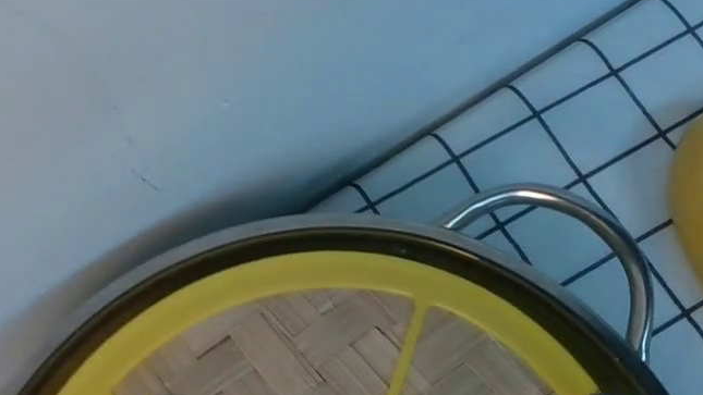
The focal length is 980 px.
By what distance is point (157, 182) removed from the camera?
13.54 inches

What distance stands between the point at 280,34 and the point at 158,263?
10.1cm

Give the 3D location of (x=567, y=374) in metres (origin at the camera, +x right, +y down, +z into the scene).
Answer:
(0.073, 0.060, 0.331)

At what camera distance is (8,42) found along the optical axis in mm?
240

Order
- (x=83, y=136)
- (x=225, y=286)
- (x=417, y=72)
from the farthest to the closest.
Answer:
(x=417, y=72)
(x=225, y=286)
(x=83, y=136)

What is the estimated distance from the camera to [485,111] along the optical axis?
0.472 metres

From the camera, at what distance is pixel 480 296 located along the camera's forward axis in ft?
1.115

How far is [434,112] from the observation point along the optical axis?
464mm

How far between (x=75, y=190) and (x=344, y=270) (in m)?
0.094

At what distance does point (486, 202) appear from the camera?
44.8 centimetres

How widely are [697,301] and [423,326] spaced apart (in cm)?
16.8

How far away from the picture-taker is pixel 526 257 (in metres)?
0.443

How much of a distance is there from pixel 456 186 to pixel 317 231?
0.371 ft

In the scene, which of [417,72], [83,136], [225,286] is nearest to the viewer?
[83,136]

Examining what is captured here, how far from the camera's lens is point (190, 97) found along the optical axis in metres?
0.311

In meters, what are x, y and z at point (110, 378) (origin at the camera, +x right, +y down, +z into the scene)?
(-0.081, 0.061, 0.331)

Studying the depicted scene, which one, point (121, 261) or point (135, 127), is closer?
point (135, 127)

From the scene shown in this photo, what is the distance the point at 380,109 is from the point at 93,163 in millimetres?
148

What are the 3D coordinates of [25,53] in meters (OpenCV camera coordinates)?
(-0.080, -0.035, 0.246)

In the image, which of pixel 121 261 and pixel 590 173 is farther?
pixel 590 173

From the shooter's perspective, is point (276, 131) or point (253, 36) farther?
point (276, 131)

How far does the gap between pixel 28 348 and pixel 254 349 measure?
10.8cm

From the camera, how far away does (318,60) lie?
345 millimetres
